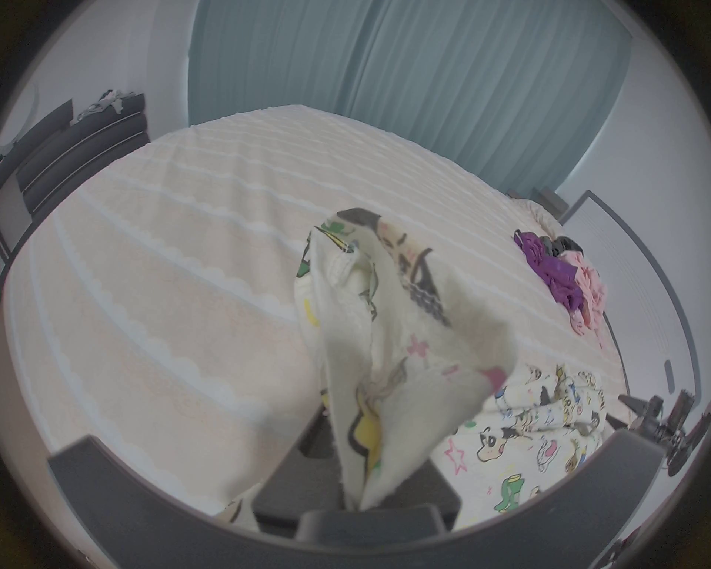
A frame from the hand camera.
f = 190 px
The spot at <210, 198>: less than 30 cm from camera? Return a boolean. true
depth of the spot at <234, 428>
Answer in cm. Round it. about 9 cm
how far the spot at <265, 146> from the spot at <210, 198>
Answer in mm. about 229 mm
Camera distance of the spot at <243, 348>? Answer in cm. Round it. about 12 cm
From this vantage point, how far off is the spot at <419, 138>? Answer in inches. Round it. about 42 in
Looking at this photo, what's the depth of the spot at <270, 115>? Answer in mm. about 545 mm
